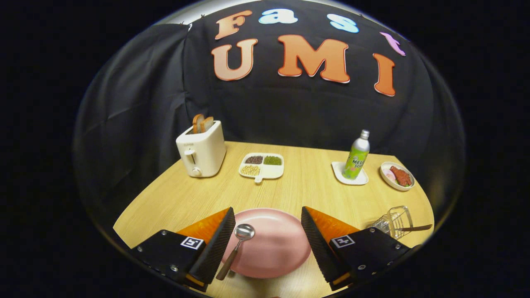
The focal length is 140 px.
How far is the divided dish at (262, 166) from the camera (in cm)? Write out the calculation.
Actual size ≈ 16.7 cm
Edge pixels: (239, 168), (284, 168)
Size in the image = 284 - 239 = 45 px
Distance from the camera = focal length × actual size / size in the image = 140 × 16.7 / 45 = 52.0 cm
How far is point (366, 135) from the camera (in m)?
0.338
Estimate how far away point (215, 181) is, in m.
0.436
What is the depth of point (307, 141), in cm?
74.6
